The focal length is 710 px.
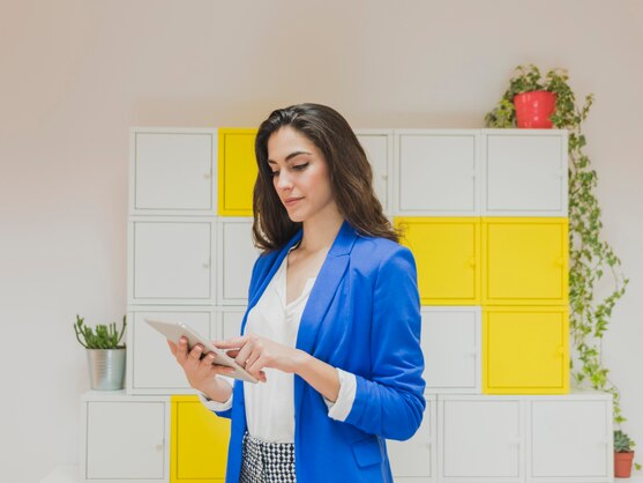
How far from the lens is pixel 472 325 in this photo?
3.11 m

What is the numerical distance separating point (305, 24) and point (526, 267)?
1.63 meters

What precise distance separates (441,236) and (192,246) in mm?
1096

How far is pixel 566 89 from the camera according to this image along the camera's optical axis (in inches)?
130

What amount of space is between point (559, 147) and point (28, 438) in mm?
2898

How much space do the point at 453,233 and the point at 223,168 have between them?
1.05 metres

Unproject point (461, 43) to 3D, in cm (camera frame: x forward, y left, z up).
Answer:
(358, -71, 100)

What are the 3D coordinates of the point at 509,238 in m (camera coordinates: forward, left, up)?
(3.13, -0.83, 0.01)

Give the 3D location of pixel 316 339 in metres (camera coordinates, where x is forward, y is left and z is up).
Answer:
(1.55, 0.01, -0.21)

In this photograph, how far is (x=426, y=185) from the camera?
10.3ft

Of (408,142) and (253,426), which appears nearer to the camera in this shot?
(253,426)

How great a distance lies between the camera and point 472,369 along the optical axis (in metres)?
3.11

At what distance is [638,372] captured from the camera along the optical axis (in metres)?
3.56

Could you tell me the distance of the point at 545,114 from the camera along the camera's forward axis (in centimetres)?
325

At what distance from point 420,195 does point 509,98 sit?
737mm

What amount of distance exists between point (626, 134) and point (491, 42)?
838 mm

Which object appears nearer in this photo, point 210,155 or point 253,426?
point 253,426

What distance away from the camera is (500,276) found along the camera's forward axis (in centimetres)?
312

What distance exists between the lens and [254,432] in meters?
1.64

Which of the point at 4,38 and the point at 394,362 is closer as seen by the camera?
the point at 394,362

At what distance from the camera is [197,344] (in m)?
1.49
